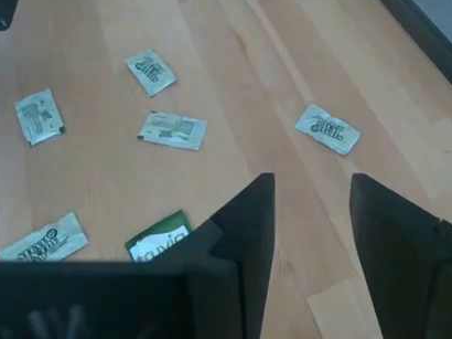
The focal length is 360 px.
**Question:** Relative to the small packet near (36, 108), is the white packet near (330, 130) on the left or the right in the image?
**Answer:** right

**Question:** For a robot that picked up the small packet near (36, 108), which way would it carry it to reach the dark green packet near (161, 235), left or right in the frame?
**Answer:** right

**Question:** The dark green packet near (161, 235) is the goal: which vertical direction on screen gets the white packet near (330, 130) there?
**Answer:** down

